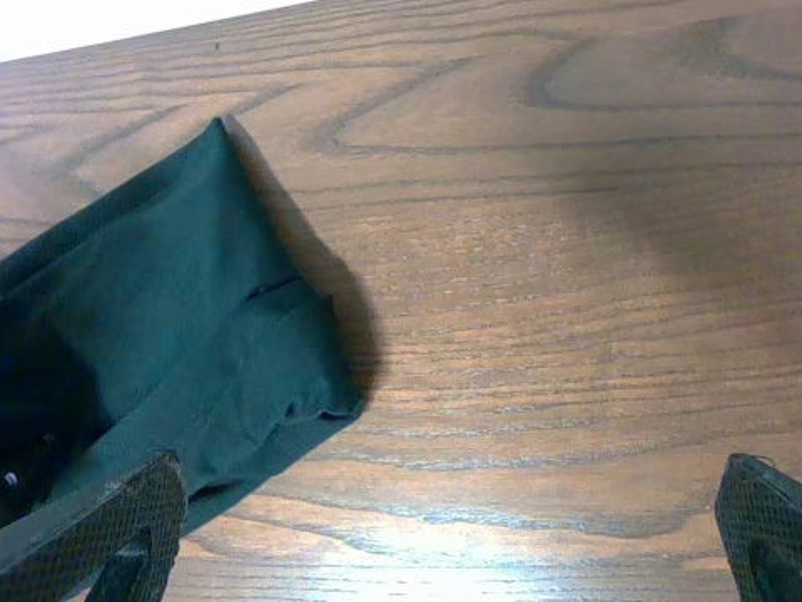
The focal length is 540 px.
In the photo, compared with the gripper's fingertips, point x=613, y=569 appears lower.
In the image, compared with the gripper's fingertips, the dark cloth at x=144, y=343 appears higher.
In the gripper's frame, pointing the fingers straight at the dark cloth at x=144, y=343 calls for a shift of 18.7 cm to the left and 9.0 cm down.
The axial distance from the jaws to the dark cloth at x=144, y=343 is 21.4 cm.
